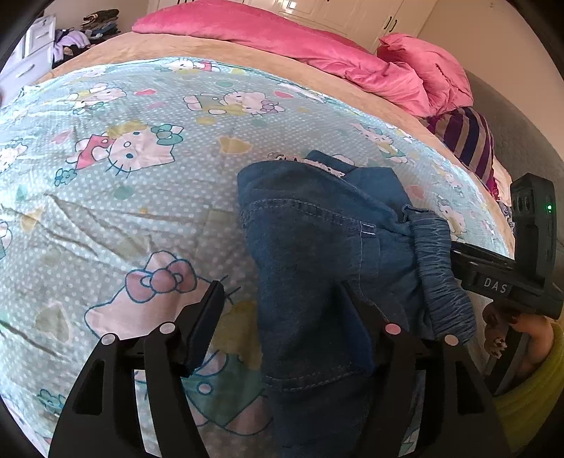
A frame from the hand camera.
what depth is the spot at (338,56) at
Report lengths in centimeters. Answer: 53.4 centimeters
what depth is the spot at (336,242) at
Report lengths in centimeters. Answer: 12.2 centimeters
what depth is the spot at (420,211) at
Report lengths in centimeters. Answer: 14.4 centimeters
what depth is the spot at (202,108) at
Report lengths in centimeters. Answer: 22.0 centimeters
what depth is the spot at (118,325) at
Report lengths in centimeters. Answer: 9.0 centimeters
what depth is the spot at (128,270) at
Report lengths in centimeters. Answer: 10.9 centimeters
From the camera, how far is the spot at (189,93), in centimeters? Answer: 23.4 centimeters
